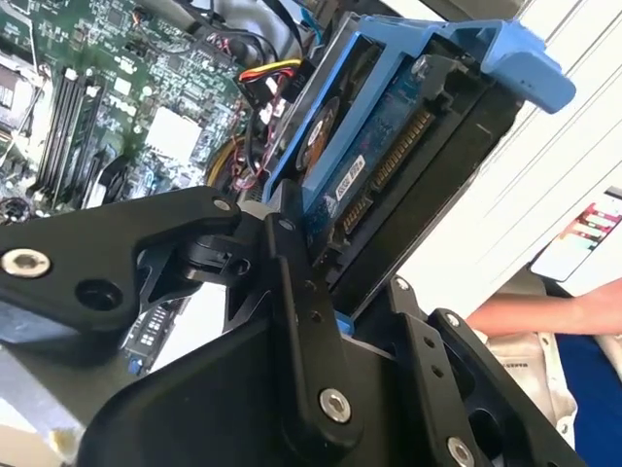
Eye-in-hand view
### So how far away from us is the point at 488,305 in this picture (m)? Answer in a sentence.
The camera is separated from the point at 488,305 by 0.582 m.

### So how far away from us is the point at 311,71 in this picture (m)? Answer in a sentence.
The camera is separated from the point at 311,71 by 0.202 m.

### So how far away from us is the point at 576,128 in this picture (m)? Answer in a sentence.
The camera is separated from the point at 576,128 by 0.406 m.

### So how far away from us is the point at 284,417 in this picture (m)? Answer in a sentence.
The camera is separated from the point at 284,417 by 0.064 m.

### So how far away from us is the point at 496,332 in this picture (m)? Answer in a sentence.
The camera is separated from the point at 496,332 by 0.596 m.

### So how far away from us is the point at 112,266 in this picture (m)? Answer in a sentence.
The camera is separated from the point at 112,266 by 0.071 m.

